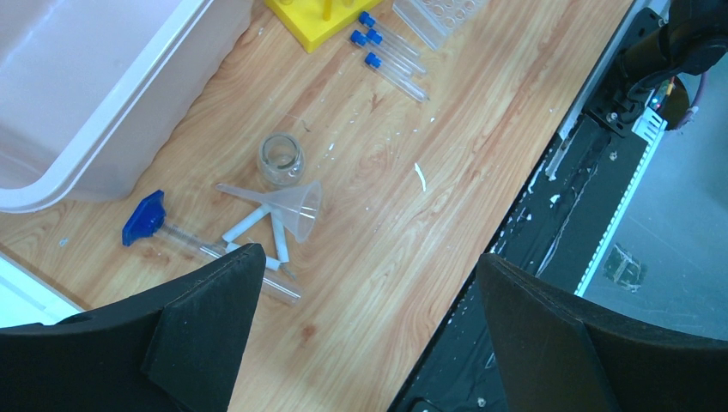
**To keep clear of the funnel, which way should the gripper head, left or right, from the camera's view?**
Right.

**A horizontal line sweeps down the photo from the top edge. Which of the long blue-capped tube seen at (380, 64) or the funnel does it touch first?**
The long blue-capped tube.

